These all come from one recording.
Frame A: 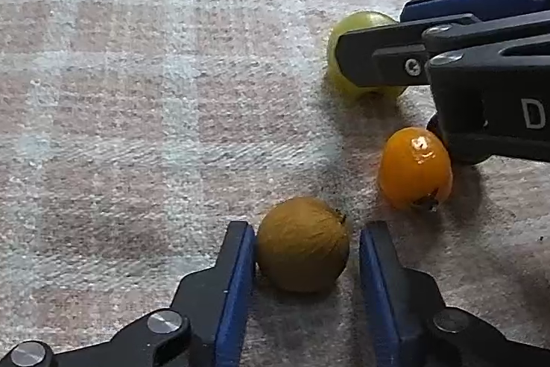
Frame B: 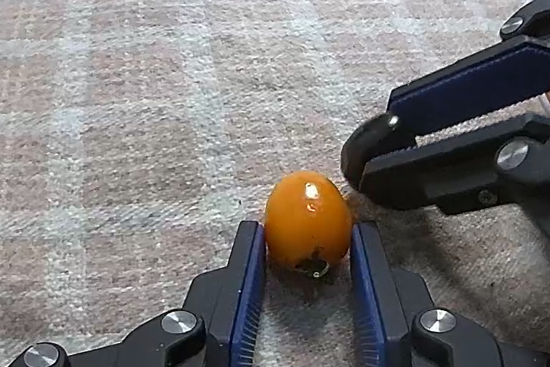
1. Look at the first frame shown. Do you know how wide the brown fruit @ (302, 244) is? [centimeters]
2.3 cm
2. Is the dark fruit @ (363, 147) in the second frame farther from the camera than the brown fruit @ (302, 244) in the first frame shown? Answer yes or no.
yes
